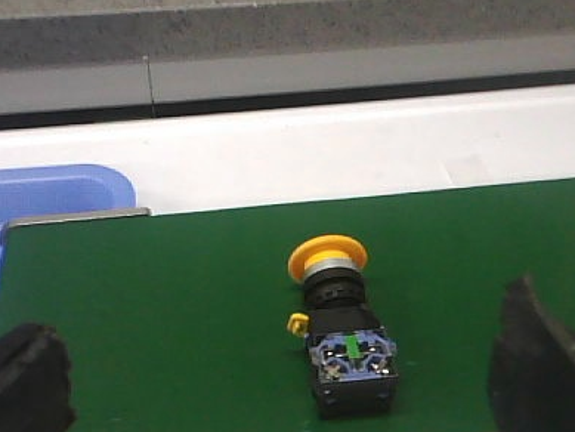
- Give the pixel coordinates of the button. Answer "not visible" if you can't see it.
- column 343, row 327
